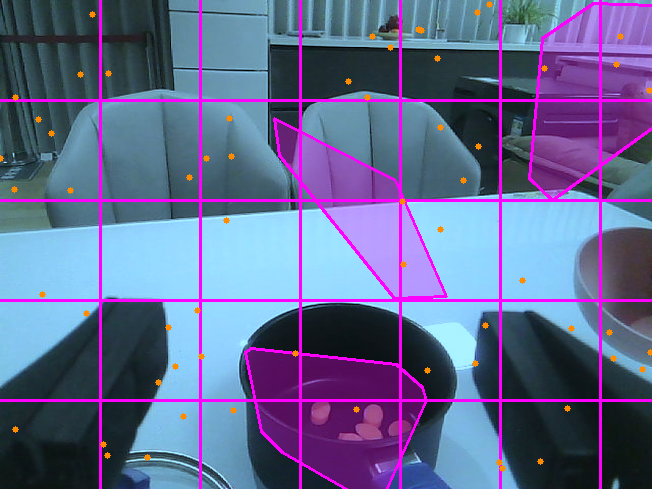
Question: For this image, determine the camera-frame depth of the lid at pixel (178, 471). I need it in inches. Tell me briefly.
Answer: Around 15.7 inches.

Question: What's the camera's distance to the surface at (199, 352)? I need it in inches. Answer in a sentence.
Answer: It's about 21.2 inches away.

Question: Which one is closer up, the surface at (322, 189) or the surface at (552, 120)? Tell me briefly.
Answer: The surface at (322, 189), I think.

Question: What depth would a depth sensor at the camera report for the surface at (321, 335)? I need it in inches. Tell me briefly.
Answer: About 18.8 inches.

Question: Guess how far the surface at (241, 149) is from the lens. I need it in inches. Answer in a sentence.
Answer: The depth is 44.3 inches.

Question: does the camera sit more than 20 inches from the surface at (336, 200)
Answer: yes

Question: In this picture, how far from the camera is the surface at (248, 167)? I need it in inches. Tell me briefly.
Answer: Looks like 44.1 inches.

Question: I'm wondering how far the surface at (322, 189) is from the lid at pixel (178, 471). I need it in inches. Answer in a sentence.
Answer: I get 33.4 inches.

